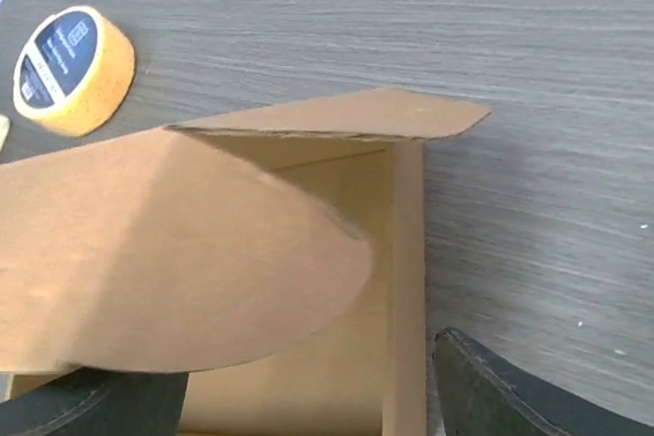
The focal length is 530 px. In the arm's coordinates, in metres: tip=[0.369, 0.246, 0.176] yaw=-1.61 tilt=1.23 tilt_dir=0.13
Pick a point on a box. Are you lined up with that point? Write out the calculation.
Box: at (339, 389)
Where the gripper would land if it went straight down: (309, 334)
Gap right in the picture: about -0.056 m (as if seen from straight overhead; perspective puts the point's pixel right of the landing spot)
Gap up in the picture: about 0.001 m
Picture right, in the arm's axes = (cos(yaw), sin(yaw)) = (cos(-1.61), sin(-1.61)) = (-0.039, -0.999)
Picture up, in the arm's axes = (-sin(yaw), cos(yaw)) = (0.999, -0.039)
Move = gap right * picture right + gap up * picture up = -0.056 * (-0.039, -0.999) + 0.001 * (0.999, -0.039) = (0.003, 0.056) m
Target = tip + move = (0.369, 0.246) + (0.003, 0.056) = (0.372, 0.302) m
Length of the move = sqrt(0.003^2 + 0.056^2) = 0.056 m
Lined up (within 0.02 m)? 0.056 >= 0.02, so no
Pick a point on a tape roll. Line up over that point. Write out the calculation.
Tape roll: at (76, 62)
Where the gripper would land if it went straight down: (309, 334)
Gap right in the picture: about -0.270 m
Gap up in the picture: about 0.267 m
Picture right, in the arm's axes = (cos(yaw), sin(yaw)) = (cos(-1.61), sin(-1.61)) = (-0.039, -0.999)
Picture up, in the arm's axes = (-sin(yaw), cos(yaw)) = (0.999, -0.039)
Move = gap right * picture right + gap up * picture up = -0.270 * (-0.039, -0.999) + 0.267 * (0.999, -0.039) = (0.277, 0.259) m
Target = tip + move = (0.369, 0.246) + (0.277, 0.259) = (0.646, 0.505) m
Length of the move = sqrt(0.277^2 + 0.259^2) = 0.379 m
Lined up before moving (within 0.02 m)? 0.379 >= 0.02, so no
